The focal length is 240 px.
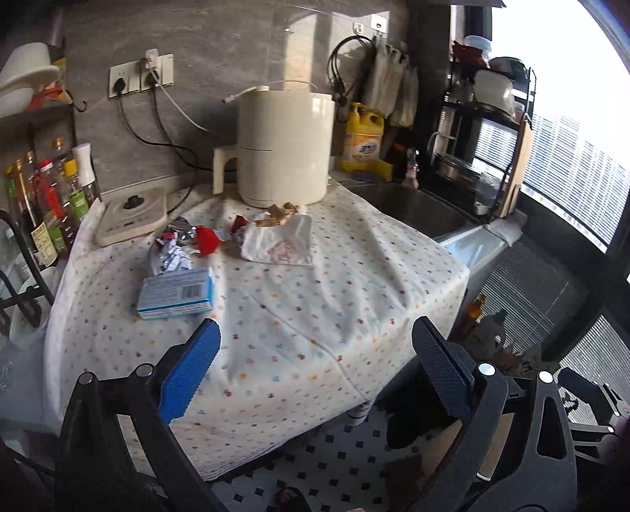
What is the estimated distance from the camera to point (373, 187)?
0.74 metres

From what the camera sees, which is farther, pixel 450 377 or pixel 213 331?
pixel 213 331

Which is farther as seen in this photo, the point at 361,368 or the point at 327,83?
the point at 327,83

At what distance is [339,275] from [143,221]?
0.39 m

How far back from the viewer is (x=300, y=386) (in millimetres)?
236

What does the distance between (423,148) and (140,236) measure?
0.89m

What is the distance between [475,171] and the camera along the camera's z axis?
1.990ft

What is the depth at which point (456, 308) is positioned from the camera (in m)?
0.42

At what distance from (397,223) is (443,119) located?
57.4cm

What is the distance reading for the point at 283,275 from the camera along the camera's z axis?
352 millimetres

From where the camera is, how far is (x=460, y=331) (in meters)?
0.87

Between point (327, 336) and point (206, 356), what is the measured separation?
19.6 cm

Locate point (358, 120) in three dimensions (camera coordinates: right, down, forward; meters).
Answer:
(0.140, -0.423, 0.686)

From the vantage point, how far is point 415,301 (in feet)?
1.06

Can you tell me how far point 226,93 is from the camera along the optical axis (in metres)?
0.51

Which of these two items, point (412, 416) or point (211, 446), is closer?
point (211, 446)

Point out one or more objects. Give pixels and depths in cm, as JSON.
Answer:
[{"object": "white paper bag", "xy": [277, 244], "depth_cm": 37.6}, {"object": "dotted tablecloth", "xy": [315, 315], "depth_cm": 29.6}, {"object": "cream appliance", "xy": [283, 146], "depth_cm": 43.6}, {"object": "sink", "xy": [409, 209], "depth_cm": 77.1}, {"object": "red scrap", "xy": [206, 240], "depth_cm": 35.9}]

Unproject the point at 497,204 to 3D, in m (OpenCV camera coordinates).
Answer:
(0.519, -0.137, 0.535)
